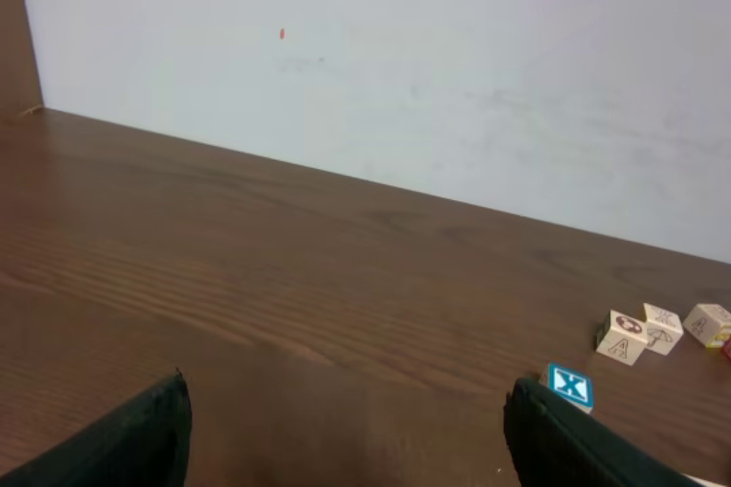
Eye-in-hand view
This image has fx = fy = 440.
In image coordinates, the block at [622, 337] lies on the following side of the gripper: right.
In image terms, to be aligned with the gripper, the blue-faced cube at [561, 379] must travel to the left.
